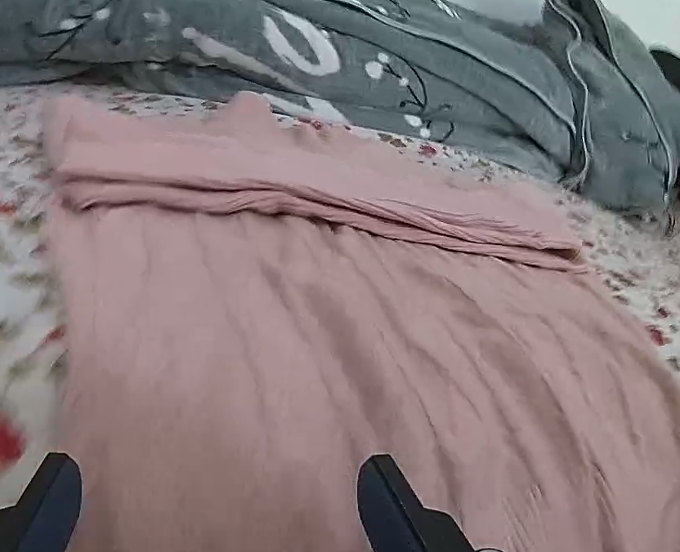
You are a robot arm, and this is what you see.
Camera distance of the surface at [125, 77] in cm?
about 49.3 centimetres
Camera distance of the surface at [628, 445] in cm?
about 19.6 centimetres
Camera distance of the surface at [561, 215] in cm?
about 56.9 centimetres
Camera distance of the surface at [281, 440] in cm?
about 14.8 centimetres
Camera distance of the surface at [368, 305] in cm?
about 21.5 centimetres
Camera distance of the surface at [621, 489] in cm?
about 17.2 centimetres
